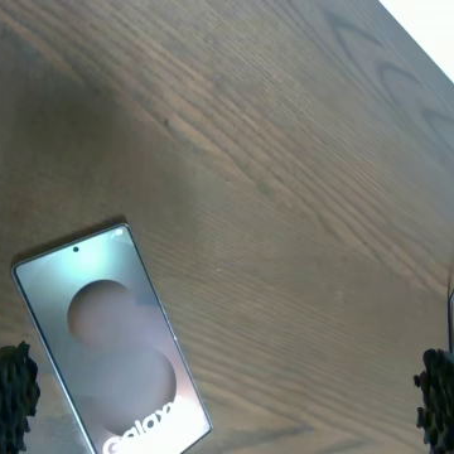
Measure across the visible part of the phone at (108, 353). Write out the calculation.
Physical size: about 7.7 cm
Edge pixels: (58, 375), (171, 327)
Apparent size = sqrt((171 - 58)^2 + (375 - 327)^2) = 123 px
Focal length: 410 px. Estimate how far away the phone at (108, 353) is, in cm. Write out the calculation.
Distance from the camera = focal length * physical size / apparent size = 410 * 7.7 / 123 = 25.7 cm
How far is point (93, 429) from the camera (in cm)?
25.6
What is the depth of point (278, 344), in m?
0.352
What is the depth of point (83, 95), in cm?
28.6
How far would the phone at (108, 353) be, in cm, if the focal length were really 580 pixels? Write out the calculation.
Distance from the camera = focal length * physical size / apparent size = 580 * 7.7 / 123 = 36.3 cm
